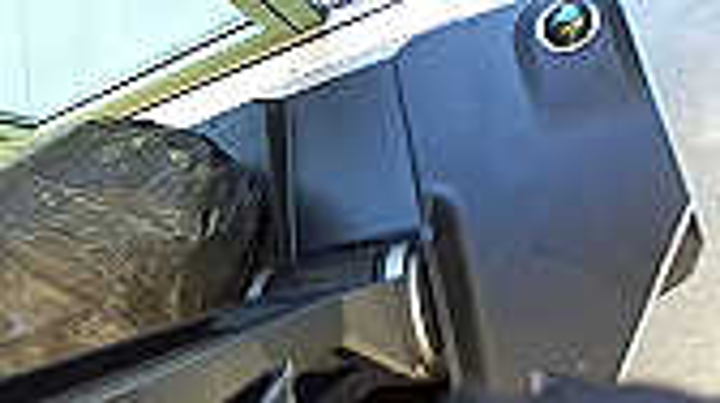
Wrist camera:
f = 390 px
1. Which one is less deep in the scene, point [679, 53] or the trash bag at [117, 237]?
trash bag at [117, 237]
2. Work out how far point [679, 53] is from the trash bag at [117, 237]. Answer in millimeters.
771
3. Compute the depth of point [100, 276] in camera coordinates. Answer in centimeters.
31.9
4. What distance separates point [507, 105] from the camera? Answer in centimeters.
41.3
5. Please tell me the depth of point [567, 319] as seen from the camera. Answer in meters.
0.363
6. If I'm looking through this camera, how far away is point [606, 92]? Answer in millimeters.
380
